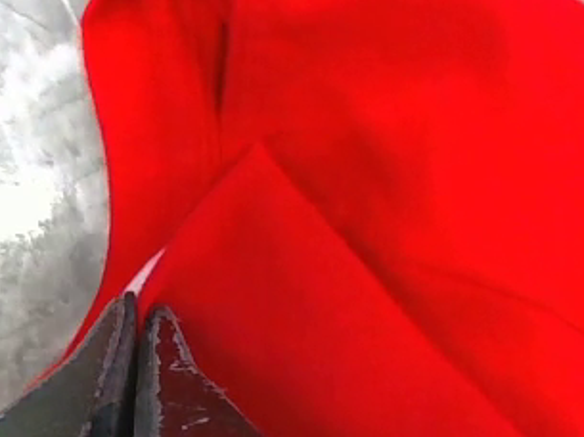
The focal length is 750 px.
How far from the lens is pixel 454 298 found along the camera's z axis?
7.98 inches

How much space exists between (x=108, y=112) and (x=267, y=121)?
0.04 m

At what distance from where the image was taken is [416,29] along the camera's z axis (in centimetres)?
19.4

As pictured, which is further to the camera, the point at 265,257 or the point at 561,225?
the point at 561,225

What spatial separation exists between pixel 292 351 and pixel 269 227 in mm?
32

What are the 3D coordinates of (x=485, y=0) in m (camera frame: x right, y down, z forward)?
(0.047, -0.053, 0.194)

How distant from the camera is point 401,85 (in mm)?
195

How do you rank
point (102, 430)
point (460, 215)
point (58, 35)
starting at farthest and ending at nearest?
1. point (460, 215)
2. point (58, 35)
3. point (102, 430)

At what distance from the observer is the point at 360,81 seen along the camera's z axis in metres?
0.19

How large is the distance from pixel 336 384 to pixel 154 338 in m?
0.09

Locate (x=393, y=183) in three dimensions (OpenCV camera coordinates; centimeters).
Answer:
(2.5, -0.9, 19.5)

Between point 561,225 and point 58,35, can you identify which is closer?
point 58,35

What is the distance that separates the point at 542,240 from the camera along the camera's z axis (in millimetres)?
209

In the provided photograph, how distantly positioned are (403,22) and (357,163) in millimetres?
37

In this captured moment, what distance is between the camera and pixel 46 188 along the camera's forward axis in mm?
179

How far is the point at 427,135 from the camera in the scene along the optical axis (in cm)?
19.7

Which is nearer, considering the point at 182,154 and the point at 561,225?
the point at 182,154

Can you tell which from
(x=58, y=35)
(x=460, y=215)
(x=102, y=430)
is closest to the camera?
(x=102, y=430)

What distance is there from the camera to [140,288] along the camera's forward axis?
0.18 meters

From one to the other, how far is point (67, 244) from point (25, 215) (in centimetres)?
1.3

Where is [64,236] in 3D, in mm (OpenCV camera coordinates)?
(-56, 4, 181)

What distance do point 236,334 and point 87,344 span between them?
0.242ft

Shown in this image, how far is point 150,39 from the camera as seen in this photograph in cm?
18.1
